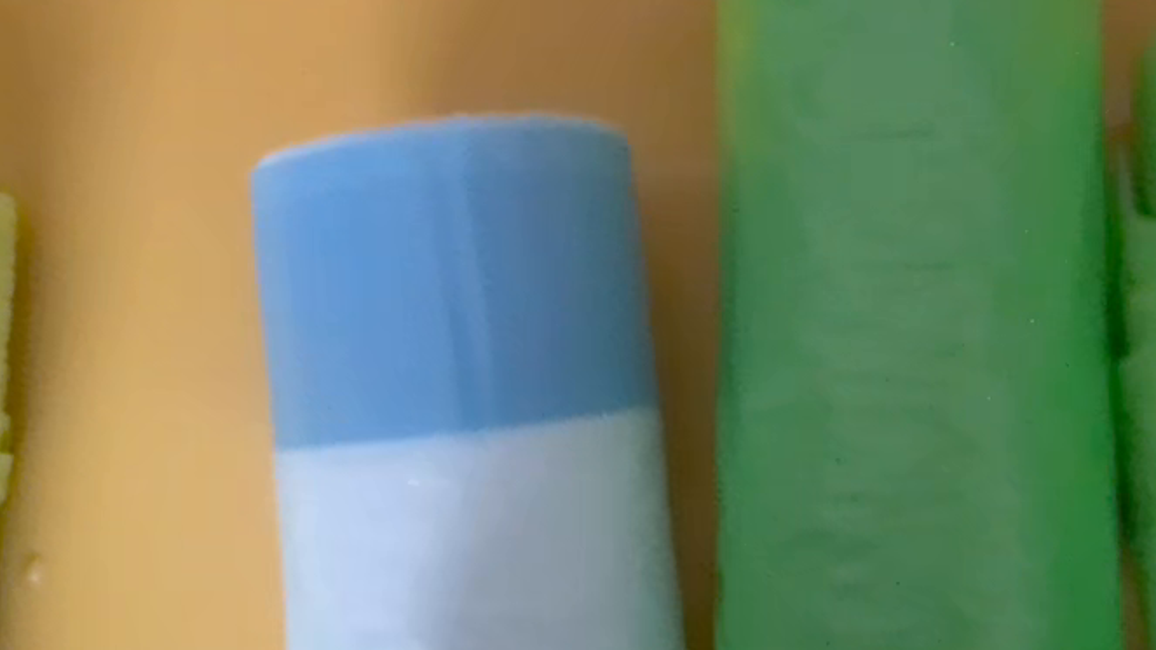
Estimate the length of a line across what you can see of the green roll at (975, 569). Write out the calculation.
Physical size ≈ 3.8 cm
Endpoints: (720, 568), (1116, 571)
Apparent size = √((1116 − 720)² + (571 − 568)²) = 396 px
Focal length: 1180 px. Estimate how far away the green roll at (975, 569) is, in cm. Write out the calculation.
Distance = focal length × physical size ÷ apparent size = 1180 × 3.8 ÷ 396 = 11.3 cm
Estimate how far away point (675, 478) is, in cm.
14.7
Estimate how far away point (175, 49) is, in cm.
17.4
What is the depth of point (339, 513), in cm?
12.0
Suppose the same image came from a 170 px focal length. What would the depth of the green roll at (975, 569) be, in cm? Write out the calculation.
Distance = focal length × physical size ÷ apparent size = 170 × 3.8 ÷ 396 = 1.6 cm
